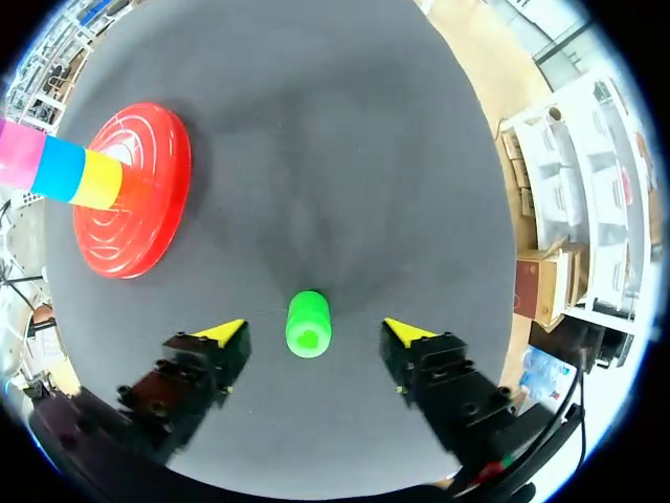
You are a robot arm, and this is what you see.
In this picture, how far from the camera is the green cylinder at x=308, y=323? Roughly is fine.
11 centimetres
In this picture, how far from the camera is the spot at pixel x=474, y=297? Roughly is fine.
16 centimetres
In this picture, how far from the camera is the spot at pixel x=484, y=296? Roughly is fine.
16 centimetres
